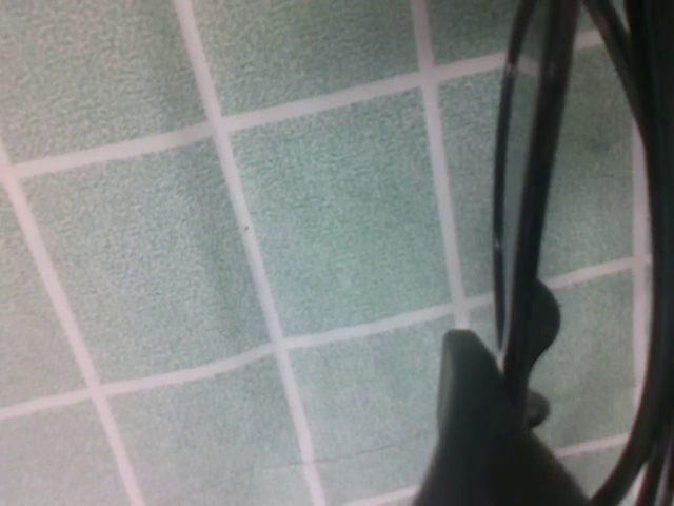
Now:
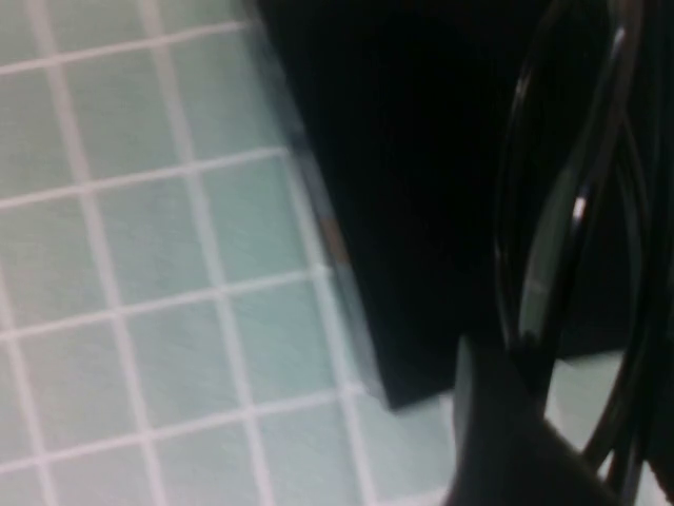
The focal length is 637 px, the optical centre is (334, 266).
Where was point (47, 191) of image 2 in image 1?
out of view
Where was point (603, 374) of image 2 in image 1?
out of view
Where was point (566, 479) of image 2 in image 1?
on the gripper
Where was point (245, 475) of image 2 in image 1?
out of view
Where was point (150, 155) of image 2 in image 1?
out of view
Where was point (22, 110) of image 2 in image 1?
out of view
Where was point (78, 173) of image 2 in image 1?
out of view
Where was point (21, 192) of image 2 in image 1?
out of view
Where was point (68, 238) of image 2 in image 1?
out of view
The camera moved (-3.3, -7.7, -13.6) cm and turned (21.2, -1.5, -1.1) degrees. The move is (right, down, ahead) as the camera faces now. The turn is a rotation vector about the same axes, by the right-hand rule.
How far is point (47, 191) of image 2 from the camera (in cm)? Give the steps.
In image 1: out of view, so can't triangulate
Depth ≈ 24.1 cm
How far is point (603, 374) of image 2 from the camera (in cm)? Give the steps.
In image 1: out of view, so can't triangulate
Depth ≈ 26.3 cm
